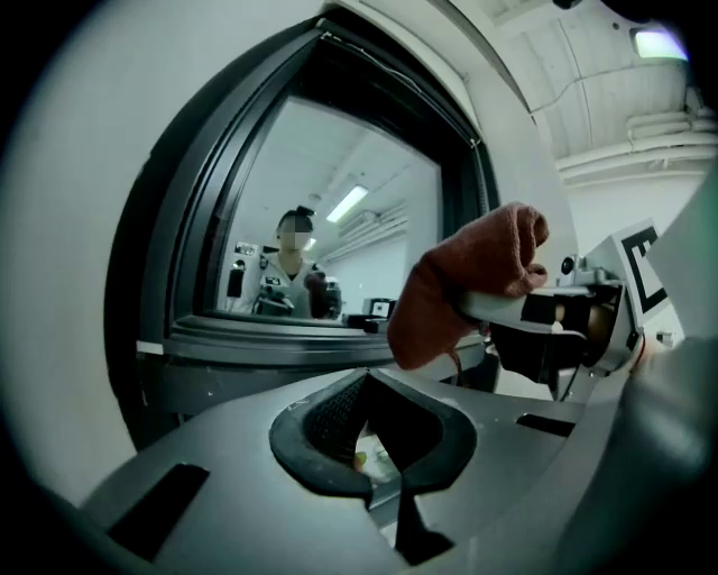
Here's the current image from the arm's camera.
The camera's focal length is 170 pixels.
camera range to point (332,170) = 200.1 centimeters
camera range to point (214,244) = 24.3 centimeters
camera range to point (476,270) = 9.8 centimeters
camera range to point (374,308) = 37.4 centimeters
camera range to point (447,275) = 12.0 centimeters
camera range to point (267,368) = 17.1 centimeters
